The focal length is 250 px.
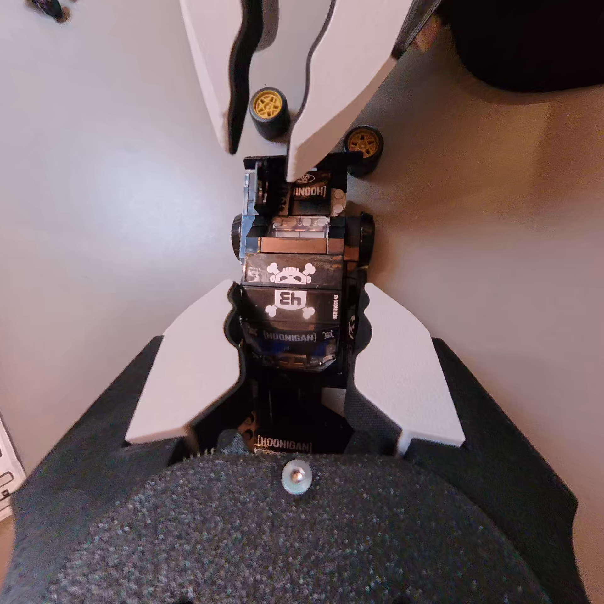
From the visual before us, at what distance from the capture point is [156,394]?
0.07 meters

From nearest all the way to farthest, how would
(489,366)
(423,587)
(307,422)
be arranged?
1. (423,587)
2. (307,422)
3. (489,366)

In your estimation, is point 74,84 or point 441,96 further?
point 74,84

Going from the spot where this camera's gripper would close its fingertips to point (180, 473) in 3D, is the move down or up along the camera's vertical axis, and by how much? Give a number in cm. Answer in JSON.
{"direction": "down", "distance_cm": 4.2}

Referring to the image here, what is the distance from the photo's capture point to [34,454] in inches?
6.79

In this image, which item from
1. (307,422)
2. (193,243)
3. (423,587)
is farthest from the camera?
(193,243)

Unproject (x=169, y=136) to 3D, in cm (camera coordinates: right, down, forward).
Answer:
(-9.2, -11.5, 17.6)

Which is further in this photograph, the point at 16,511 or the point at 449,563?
the point at 16,511

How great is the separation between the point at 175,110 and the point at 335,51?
0.482ft

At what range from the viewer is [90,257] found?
0.580 feet

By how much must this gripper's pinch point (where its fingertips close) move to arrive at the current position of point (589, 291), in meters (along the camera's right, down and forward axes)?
(0.165, 0.004, 0.000)

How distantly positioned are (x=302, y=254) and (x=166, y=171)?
127 mm

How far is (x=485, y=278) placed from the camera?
5.91 inches

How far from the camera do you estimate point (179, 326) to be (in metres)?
0.09

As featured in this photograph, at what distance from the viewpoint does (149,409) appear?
0.211 feet

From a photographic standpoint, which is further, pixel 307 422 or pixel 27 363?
pixel 27 363

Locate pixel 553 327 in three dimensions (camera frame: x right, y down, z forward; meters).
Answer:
(0.144, 0.014, 0.145)

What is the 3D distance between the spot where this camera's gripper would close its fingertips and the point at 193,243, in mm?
82

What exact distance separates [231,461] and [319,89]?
11.4 centimetres

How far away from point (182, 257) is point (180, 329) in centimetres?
9.6

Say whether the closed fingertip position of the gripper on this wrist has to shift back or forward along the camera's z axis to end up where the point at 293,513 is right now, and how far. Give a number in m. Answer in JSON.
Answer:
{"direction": "back", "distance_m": 0.099}

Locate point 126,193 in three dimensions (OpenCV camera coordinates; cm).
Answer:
(-12.3, -7.6, 17.7)

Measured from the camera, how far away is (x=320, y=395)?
0.419ft

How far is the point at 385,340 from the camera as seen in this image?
88mm

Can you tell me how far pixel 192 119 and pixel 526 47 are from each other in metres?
0.20

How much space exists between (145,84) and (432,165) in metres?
0.20

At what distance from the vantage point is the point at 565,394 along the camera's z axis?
5.61 inches
